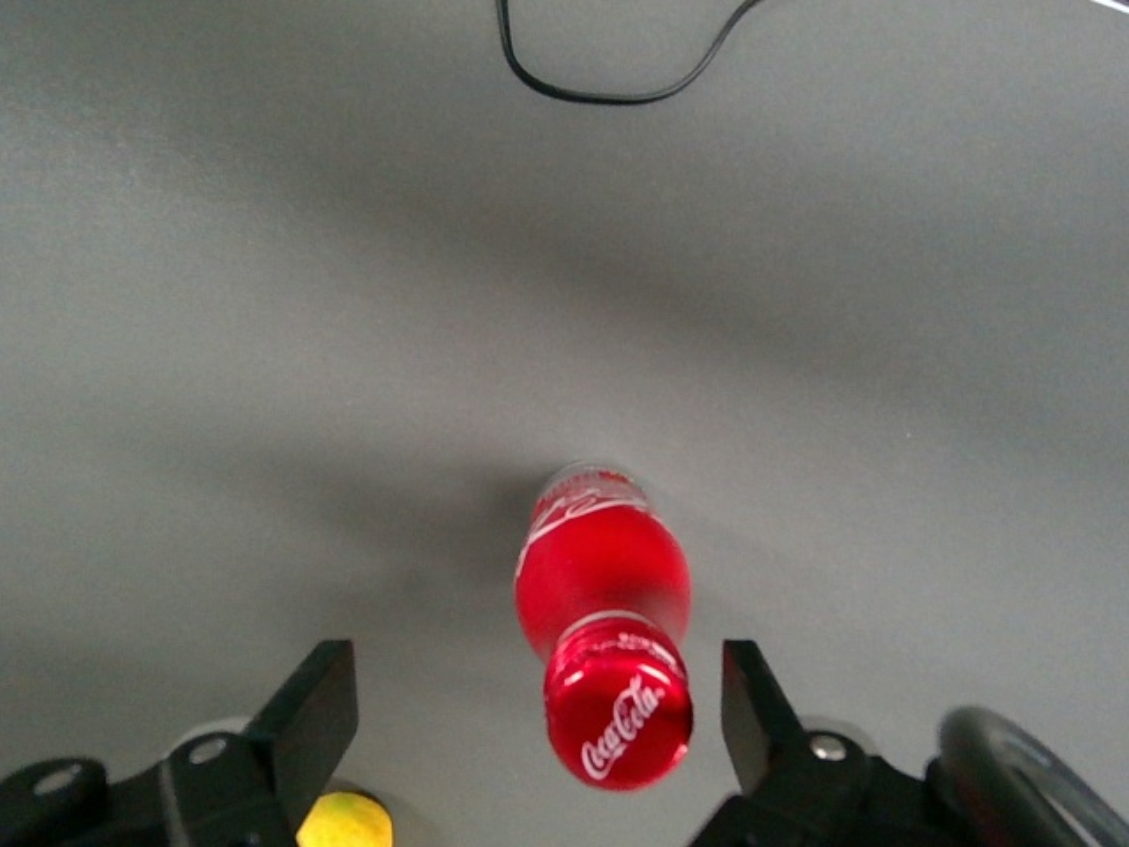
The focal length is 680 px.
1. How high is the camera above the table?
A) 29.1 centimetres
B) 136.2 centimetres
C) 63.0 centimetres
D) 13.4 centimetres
A) 29.1 centimetres
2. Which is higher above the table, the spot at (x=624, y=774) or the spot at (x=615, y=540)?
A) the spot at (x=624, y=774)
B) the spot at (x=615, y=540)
A) the spot at (x=624, y=774)
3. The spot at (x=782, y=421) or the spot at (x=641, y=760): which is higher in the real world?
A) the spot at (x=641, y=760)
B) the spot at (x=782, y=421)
A) the spot at (x=641, y=760)
